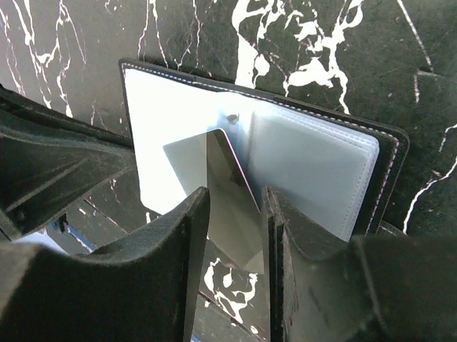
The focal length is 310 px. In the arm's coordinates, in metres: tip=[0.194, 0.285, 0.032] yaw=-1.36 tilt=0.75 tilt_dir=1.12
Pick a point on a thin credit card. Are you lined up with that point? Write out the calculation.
Thin credit card: at (202, 161)
Where the gripper would land if lowered vertically: (245, 183)
Gap right in the image: about -0.029 m
Gap up in the image: about 0.005 m
Image right, in the arm's axes = (cos(yaw), sin(yaw)) = (cos(-1.36), sin(-1.36)) = (0.209, -0.978)
Image up, in the arm's axes = (-sin(yaw), cos(yaw)) = (0.978, 0.209)
Move = gap right * image right + gap up * image up = -0.029 * (0.209, -0.978) + 0.005 * (0.978, 0.209) = (-0.001, 0.029) m
New position = tip + move = (0.194, 0.285) + (-0.001, 0.029) = (0.193, 0.314) m
Distance to move = sqrt((-0.001)^2 + 0.029^2) = 0.029 m
Lined up (within 0.02 m)? 0.029 >= 0.02, so no
